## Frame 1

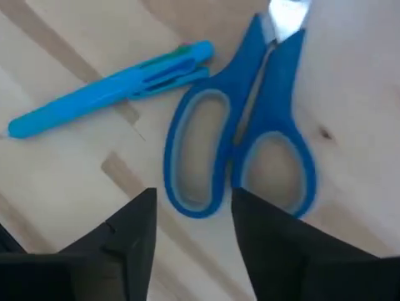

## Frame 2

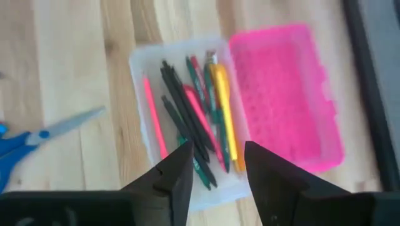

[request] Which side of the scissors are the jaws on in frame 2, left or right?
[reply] Right.
